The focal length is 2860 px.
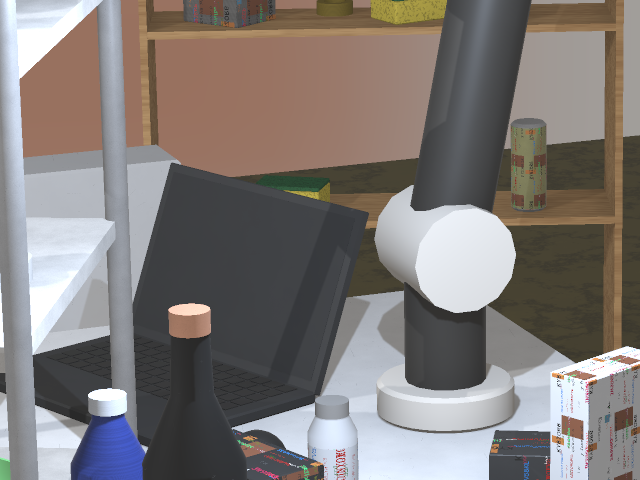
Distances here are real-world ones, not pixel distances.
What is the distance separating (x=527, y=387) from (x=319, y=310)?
0.221 meters

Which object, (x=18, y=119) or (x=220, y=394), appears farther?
(x=220, y=394)

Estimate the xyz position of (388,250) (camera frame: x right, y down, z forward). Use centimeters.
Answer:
(6.5, 1.0, 272.2)

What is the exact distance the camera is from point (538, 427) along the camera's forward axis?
2716 millimetres

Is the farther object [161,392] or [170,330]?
[161,392]

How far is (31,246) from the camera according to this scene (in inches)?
97.76

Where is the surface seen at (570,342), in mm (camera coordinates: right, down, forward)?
(495, 203, 5654)

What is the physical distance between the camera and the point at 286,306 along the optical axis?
9.338 feet

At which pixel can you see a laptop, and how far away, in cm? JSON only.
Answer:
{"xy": [250, 288], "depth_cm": 288.8}

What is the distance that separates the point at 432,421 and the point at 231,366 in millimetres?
272

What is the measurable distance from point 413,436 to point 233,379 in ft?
0.748

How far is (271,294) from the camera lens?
9.399 feet

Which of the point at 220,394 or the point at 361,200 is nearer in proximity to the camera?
the point at 220,394

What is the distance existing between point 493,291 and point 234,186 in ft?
1.205

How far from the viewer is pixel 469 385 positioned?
2723 mm

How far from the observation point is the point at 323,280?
2.816m

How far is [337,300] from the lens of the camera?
2798mm

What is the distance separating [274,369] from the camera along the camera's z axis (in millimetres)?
2842
